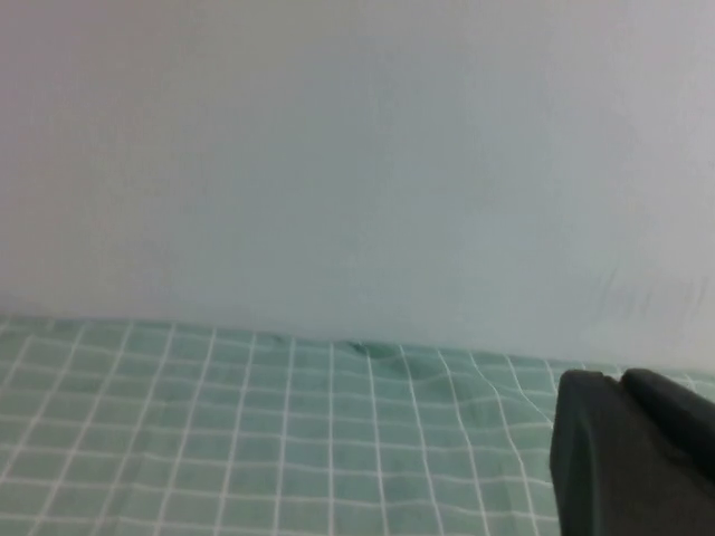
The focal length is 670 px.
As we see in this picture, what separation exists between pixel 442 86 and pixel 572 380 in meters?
0.591

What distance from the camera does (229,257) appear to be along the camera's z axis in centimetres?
78.2

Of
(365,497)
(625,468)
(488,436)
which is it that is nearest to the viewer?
(625,468)

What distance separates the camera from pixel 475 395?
2.559ft

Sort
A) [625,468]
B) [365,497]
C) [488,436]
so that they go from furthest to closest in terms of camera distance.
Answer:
[488,436]
[365,497]
[625,468]

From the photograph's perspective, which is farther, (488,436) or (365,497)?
(488,436)

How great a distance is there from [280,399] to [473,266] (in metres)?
0.267

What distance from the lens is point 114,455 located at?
64.2 centimetres

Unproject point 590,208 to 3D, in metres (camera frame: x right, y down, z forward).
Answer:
(0.261, -0.075, 0.739)

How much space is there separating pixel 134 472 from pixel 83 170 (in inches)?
12.58

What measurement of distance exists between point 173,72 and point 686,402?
0.638 metres

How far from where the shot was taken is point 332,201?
73.8cm

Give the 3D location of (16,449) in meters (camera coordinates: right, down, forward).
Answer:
(-0.311, 0.161, 0.636)

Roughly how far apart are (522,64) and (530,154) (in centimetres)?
9.5

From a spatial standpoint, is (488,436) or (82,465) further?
(488,436)

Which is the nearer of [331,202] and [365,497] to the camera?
[365,497]

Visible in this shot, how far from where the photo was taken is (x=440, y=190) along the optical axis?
0.728 m

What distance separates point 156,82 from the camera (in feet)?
2.184

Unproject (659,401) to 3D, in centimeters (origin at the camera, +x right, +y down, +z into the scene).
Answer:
(4.6, 1.9, 10.1)

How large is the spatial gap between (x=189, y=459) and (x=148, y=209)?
0.907 ft

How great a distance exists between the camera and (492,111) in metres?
0.678

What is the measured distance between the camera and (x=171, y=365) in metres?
0.775

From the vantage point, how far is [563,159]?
2.319ft
